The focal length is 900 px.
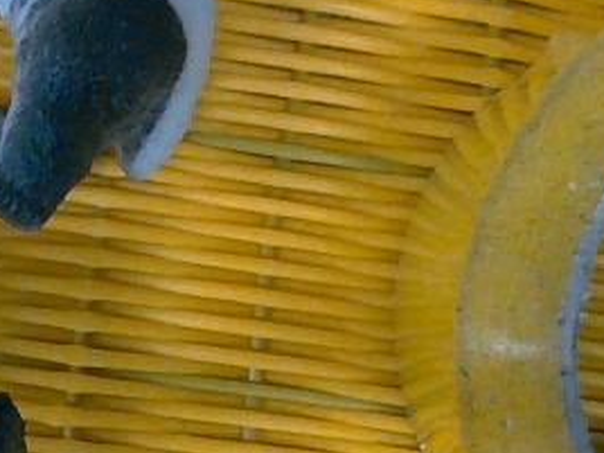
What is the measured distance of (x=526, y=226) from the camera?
0.117m

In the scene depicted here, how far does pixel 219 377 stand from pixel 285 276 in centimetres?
2.2

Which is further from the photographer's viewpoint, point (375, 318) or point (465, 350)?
point (375, 318)

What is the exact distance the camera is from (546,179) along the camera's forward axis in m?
0.117

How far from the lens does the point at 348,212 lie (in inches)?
6.49

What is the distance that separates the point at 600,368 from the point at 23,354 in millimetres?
106

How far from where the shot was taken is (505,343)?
116 millimetres

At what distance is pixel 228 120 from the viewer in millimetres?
164

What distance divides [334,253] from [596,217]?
0.057 meters

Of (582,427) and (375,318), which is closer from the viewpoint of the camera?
(582,427)

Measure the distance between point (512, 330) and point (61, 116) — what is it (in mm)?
66

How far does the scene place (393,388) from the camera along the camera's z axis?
163mm

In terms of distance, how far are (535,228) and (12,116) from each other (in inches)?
2.78

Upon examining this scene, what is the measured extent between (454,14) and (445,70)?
1.1 cm

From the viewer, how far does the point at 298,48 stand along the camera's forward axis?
0.166 m

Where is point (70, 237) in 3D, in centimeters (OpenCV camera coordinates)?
(-4.1, 0.2, 16.1)

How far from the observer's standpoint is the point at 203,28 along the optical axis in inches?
5.39

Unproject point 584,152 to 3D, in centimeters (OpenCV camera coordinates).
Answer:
(3.7, -1.0, 11.8)

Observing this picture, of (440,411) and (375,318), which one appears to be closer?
(440,411)

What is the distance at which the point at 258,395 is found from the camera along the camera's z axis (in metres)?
0.162

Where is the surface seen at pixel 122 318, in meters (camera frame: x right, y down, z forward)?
(-0.032, 0.016, 0.159)
